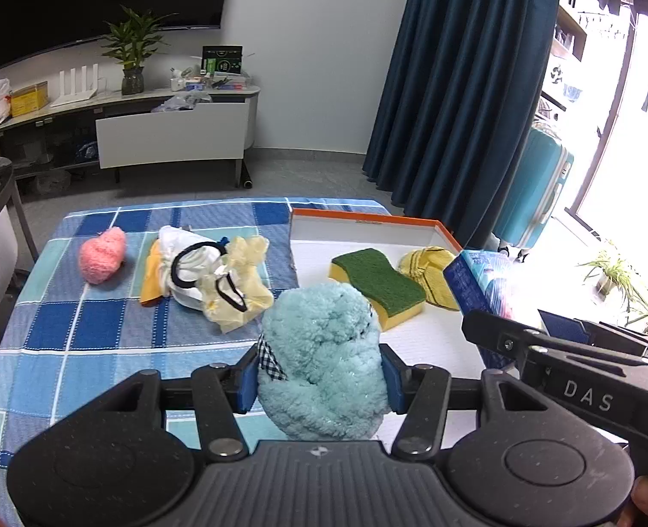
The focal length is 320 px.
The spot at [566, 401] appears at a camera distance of 0.080 m.
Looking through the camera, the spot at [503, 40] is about 0.773 m away.
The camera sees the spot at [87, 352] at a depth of 0.240 m.
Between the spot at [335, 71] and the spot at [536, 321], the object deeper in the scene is the spot at [335, 71].
